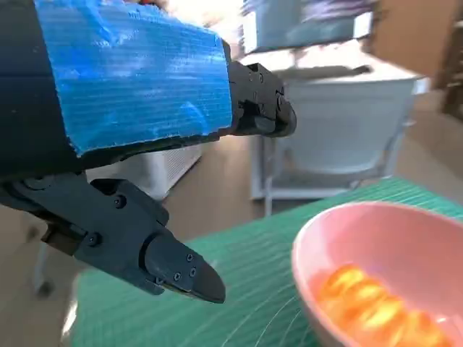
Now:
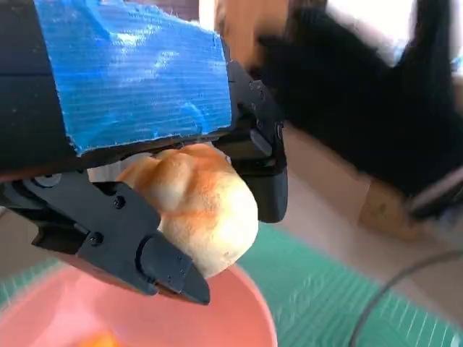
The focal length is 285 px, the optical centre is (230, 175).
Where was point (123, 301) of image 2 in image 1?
[358, 254]
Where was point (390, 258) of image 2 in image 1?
out of view
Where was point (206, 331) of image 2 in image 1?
[440, 296]
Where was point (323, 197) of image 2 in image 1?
out of view
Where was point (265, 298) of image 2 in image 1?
out of view
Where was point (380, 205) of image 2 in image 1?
out of view
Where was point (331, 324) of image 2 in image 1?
out of view
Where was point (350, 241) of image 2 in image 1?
out of view
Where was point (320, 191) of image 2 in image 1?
out of view
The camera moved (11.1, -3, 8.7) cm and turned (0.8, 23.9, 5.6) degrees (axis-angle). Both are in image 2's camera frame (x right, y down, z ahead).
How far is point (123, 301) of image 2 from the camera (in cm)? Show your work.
In image 1: (358, 254)
Lens distortion: small
Without the rotation = (358, 254) rotated by (-0.8, -23.9, -5.6) degrees = (238, 245)
Parallax in x = 238 − 123 = 115 px
Pixels from centre = 238 − 230 = 8 px
Depth = (focal length × move right − pixels from centre × move ahead) / parallax = (285 × 11.1 − 8 × 8.7) / 115 = (3163.5 − 69.6) / 115 = 3093.9 / 115 = 26.9 cm
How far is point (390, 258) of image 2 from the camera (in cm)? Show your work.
In image 1: out of view, so can't triangulate
Depth by eye ≈ 138.3 cm
